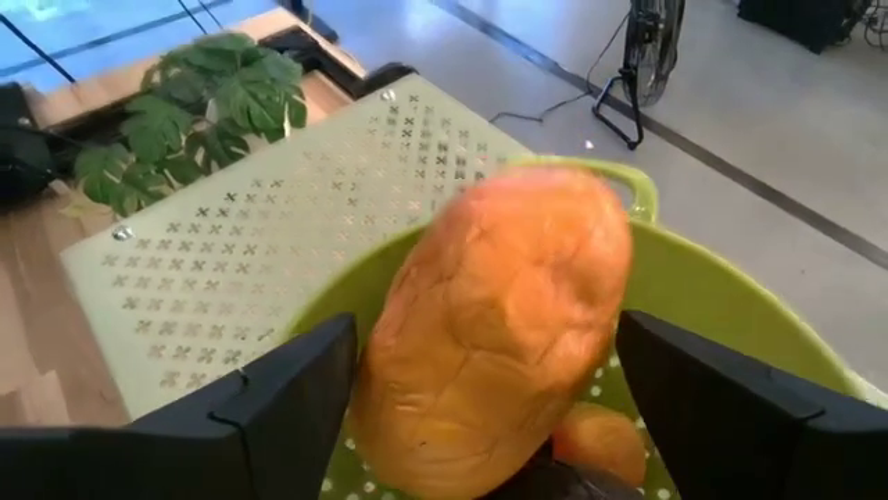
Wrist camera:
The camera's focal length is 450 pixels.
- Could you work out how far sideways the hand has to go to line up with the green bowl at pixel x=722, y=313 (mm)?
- right 71mm
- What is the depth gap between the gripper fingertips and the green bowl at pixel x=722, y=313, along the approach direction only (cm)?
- 2.5cm
